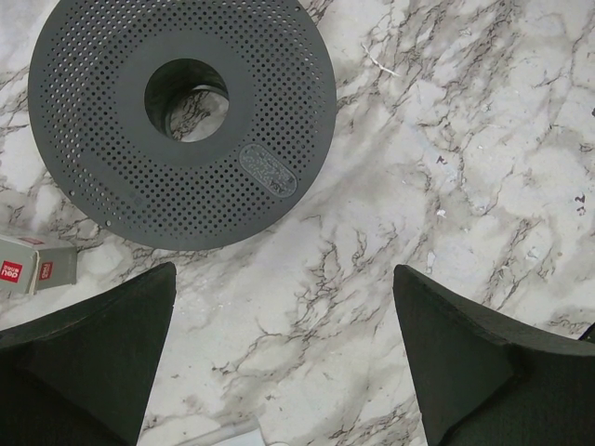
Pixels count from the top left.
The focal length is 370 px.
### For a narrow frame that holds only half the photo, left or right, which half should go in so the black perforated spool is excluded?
right

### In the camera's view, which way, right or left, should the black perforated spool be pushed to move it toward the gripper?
right

